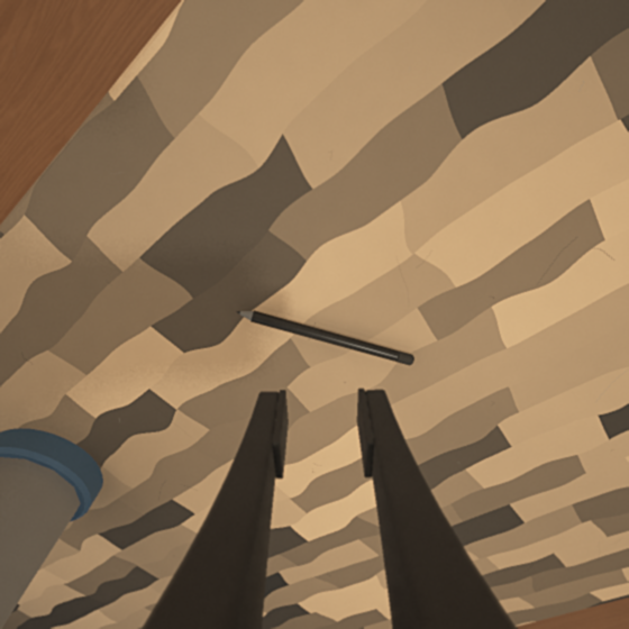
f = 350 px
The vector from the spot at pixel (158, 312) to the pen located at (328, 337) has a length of 10.2 cm.
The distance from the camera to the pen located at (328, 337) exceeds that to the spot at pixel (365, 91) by 5.3 cm.
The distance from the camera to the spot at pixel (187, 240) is 18.8 cm.
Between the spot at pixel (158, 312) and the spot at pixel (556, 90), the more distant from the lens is the spot at pixel (158, 312).
